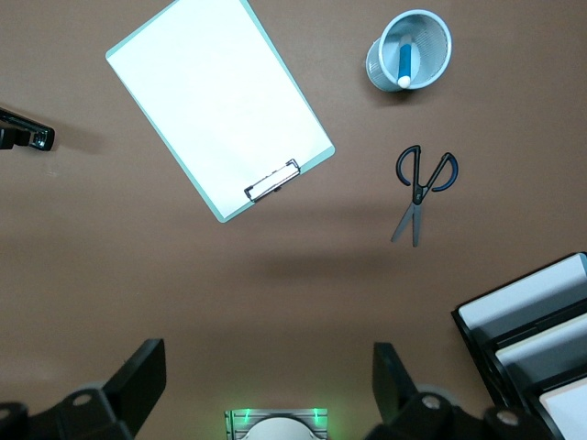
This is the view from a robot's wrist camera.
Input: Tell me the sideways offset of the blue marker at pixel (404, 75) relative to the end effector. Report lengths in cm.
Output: 15 centimeters to the right
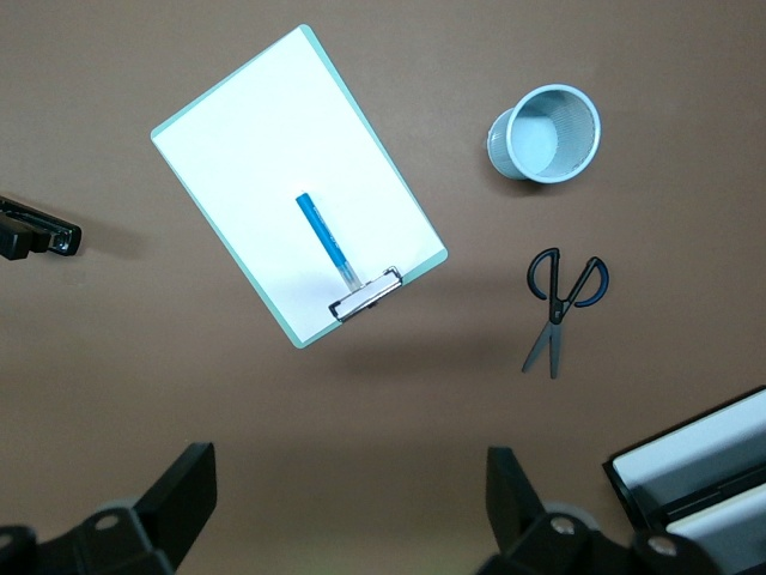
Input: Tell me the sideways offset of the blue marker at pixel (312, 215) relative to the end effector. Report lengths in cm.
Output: 7 centimeters to the left
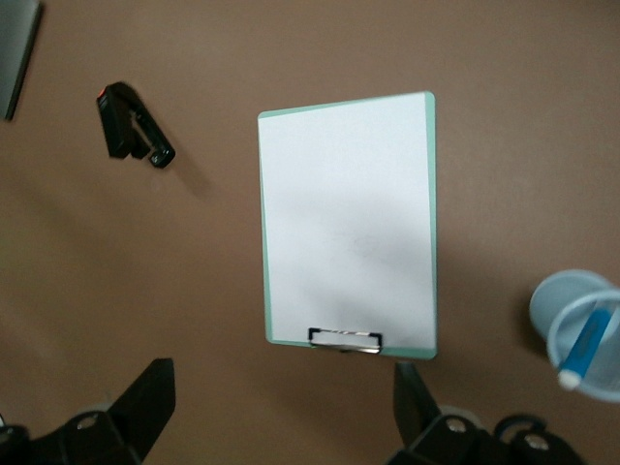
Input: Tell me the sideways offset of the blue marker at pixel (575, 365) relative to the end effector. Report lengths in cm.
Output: 23 centimeters to the right
